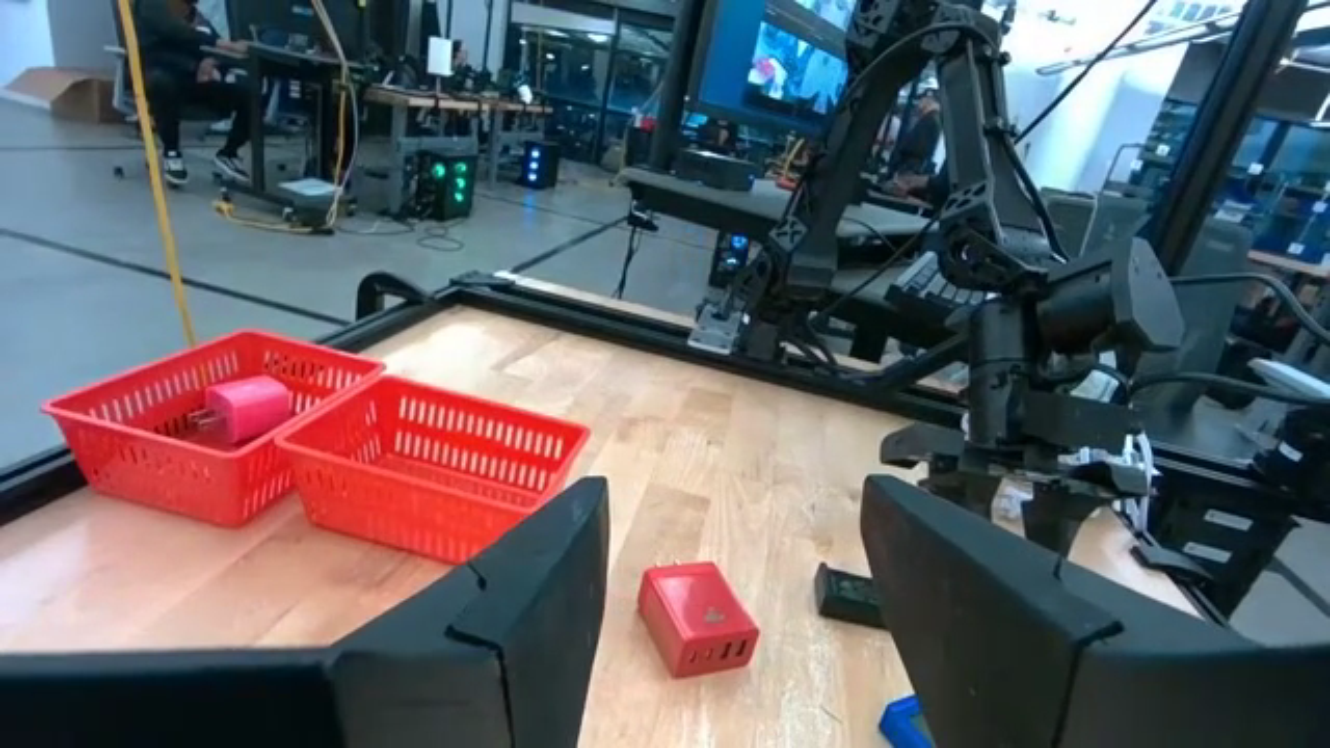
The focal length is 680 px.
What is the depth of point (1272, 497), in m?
0.710
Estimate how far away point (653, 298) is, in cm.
326.3
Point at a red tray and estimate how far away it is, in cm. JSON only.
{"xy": [408, 491], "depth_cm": 35.4}
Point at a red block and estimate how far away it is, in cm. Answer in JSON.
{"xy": [699, 624], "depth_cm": 34.1}
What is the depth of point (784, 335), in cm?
78.5
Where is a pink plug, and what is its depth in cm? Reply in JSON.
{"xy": [246, 402], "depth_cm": 43.8}
